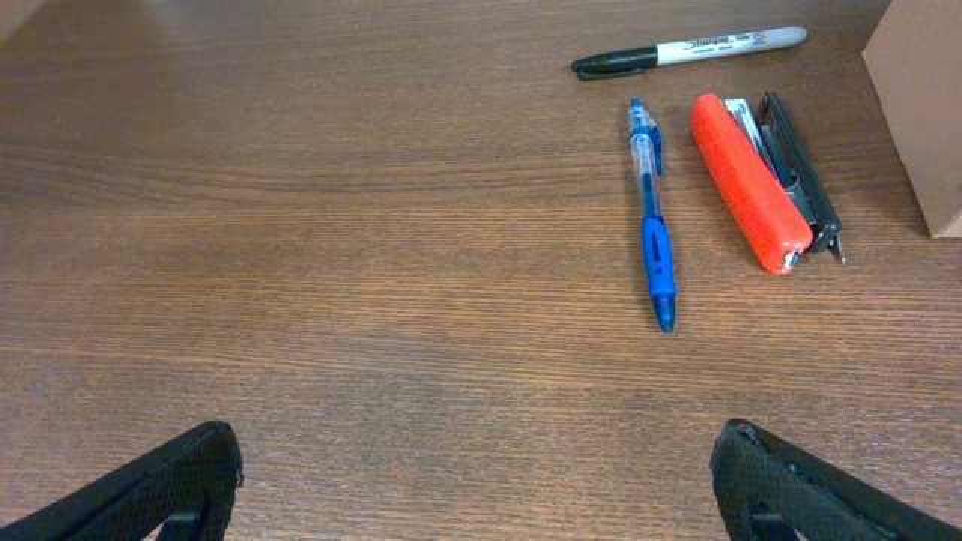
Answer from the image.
Query: What is the fingertip distance to the blue pen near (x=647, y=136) in m? Roughly is fine.
Result: 0.21 m
Query: Where does the marker near (x=623, y=62) sit, left or right, with respect to the gripper?
Result: right
Query: side-to-side offset of the box near (x=913, y=51) from fingertips
(in m) Roughly is fine.
Result: right 0.21 m
Query: What is the vertical displacement of the box near (x=913, y=51) from the gripper axis in the gripper frame in m? Roughly is fine.
Result: up 0.06 m
Query: What is the projected distance from the fingertips to the box near (x=913, y=51) along the approach direction in m? Roughly is fine.
Result: 0.19 m
Query: By how much should the gripper move forward to bring its tips level with the marker near (x=623, y=62) in m? Roughly is fine.
Result: 0.25 m
